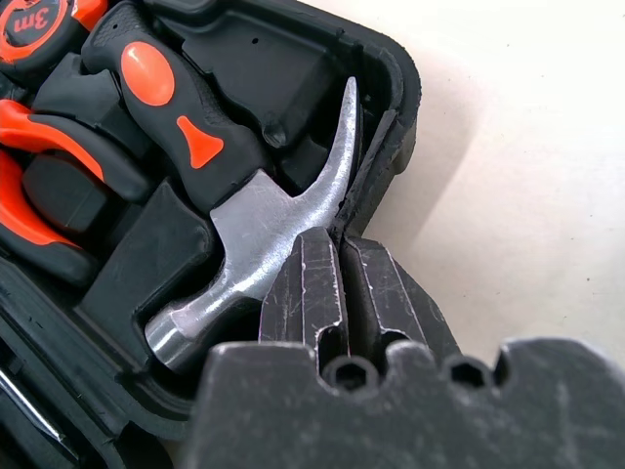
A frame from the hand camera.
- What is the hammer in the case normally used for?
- It is used for driving in nails and pulling them out.
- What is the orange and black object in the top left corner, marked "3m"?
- A tape measure
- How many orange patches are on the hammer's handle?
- Two
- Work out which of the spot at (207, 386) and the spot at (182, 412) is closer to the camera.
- the spot at (207, 386)
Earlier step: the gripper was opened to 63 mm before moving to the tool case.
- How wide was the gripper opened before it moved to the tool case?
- 63 mm
